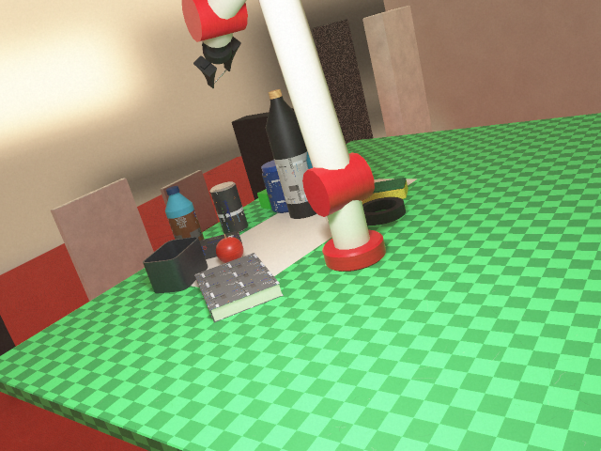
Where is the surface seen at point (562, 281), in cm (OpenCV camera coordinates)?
(37.9, 8.1, 78.9)

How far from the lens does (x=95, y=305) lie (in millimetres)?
1163

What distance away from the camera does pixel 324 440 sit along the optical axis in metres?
0.611

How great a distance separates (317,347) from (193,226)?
0.613 meters

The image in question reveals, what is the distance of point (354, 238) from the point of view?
3.278ft

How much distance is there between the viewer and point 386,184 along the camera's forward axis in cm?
132.5

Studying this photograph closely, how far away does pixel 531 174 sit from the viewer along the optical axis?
1.232m

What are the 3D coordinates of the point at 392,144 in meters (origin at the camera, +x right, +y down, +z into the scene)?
(0.311, -0.273, 1.836)

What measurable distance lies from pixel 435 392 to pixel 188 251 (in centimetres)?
65.0

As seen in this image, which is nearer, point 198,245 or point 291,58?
point 291,58

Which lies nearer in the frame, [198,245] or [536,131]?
[198,245]

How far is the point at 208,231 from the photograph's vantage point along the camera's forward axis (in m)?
1.448

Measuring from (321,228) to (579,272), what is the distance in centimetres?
58.0

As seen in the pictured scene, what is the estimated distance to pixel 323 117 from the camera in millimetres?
943

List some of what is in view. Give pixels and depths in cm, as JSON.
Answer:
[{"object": "bottle", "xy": [181, 215], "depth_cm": 128.8}, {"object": "sponge", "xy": [390, 189], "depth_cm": 129.1}, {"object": "can", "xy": [229, 208], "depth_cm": 134.3}]

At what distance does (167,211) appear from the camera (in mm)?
1293

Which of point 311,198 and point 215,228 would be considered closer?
point 311,198

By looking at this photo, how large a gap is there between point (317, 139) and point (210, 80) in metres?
0.426
